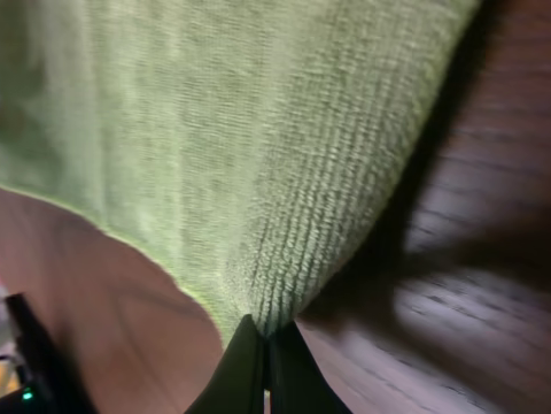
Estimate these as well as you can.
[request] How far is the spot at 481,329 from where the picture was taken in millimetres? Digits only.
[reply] 76
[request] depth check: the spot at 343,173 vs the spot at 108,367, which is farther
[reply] spot at 108,367
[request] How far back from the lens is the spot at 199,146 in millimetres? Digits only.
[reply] 127
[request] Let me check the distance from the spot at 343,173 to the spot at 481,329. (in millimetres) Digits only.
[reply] 43
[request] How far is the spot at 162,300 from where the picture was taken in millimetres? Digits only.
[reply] 178
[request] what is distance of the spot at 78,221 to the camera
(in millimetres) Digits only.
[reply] 246
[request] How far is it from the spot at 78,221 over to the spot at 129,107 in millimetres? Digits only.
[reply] 127
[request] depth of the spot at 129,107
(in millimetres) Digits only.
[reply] 155
